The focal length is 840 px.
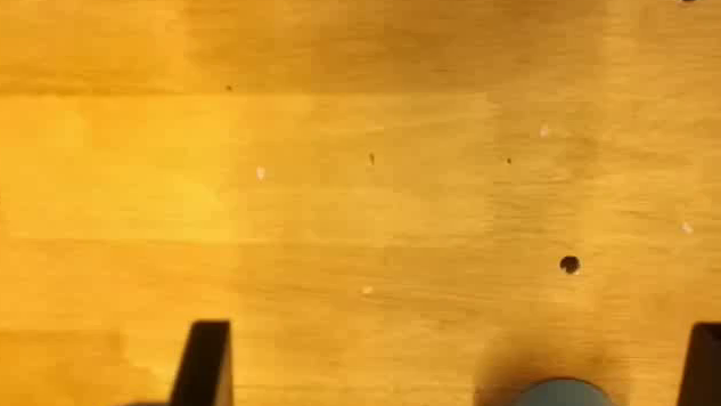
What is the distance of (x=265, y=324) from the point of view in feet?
1.505

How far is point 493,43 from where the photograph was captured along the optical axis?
406 mm

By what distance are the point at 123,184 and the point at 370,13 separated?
159mm

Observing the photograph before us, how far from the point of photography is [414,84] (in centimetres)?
41.6

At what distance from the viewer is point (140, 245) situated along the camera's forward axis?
45.6 cm

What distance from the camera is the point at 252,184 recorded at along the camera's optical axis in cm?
43.9

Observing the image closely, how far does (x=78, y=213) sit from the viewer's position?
45.6 cm

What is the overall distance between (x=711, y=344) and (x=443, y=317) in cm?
29.4

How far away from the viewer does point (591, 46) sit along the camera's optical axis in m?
0.401

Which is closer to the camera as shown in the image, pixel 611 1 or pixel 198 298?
pixel 611 1

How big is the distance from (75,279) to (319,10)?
0.204 meters

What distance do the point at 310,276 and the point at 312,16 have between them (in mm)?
133

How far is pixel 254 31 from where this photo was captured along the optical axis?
419mm

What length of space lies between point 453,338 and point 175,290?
15.6 centimetres

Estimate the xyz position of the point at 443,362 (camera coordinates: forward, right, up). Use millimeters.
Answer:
(450, 45, -86)

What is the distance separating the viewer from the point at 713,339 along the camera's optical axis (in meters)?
0.152

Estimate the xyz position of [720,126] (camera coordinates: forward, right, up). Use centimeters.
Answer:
(40.3, 16.6, 3.5)

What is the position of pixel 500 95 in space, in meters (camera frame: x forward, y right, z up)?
(0.411, 0.066, 0.051)

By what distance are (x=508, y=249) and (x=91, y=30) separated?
240mm

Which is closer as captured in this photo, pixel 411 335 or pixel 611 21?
pixel 611 21

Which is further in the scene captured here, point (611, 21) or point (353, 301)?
point (353, 301)
